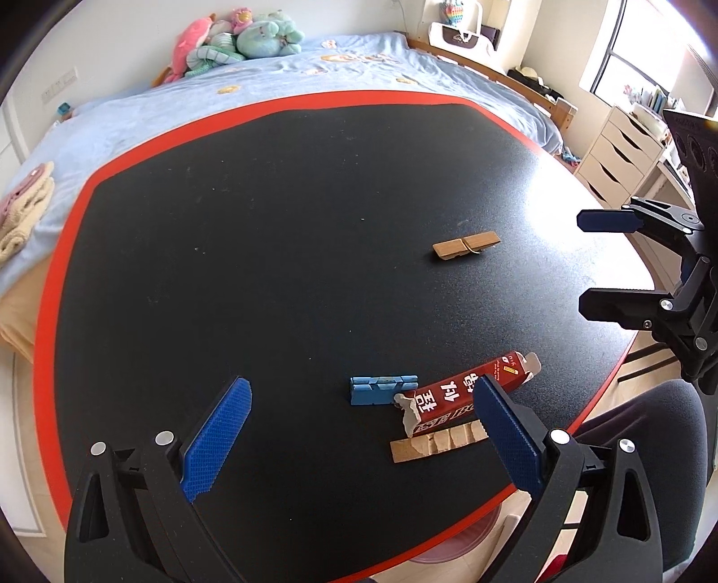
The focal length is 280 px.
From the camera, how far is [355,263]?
0.183 metres

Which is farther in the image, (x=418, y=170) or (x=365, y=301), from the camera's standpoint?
(x=418, y=170)

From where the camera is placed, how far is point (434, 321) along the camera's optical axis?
167mm

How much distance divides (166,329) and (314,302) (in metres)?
0.100

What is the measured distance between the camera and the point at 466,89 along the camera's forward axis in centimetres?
69.5

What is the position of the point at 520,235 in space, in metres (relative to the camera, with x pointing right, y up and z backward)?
(0.145, 0.063, -0.219)

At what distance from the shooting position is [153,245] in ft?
0.572

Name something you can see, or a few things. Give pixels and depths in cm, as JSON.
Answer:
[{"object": "torn red carton", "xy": [457, 395], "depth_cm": 13.0}, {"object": "black table", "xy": [269, 224], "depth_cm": 19.3}, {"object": "ripped cardboard strip", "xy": [430, 443], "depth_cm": 12.7}, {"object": "blue clip", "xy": [382, 389], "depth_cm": 12.7}, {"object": "blue cover", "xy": [313, 76], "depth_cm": 58.6}, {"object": "wooden clothespin", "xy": [466, 244], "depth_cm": 19.2}]

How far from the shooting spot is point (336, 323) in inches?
6.30

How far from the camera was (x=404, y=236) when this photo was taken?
0.654 feet

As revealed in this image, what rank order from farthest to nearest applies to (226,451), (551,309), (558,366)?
(551,309), (558,366), (226,451)

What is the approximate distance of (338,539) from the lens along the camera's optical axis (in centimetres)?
10.1

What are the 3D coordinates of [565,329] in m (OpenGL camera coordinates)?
(0.160, -0.020, -0.175)

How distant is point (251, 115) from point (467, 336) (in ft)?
1.245

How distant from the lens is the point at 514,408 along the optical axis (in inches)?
3.10

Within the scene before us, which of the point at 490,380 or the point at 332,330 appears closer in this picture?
the point at 490,380

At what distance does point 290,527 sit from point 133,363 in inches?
5.36

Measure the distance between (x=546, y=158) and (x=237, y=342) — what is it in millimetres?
492
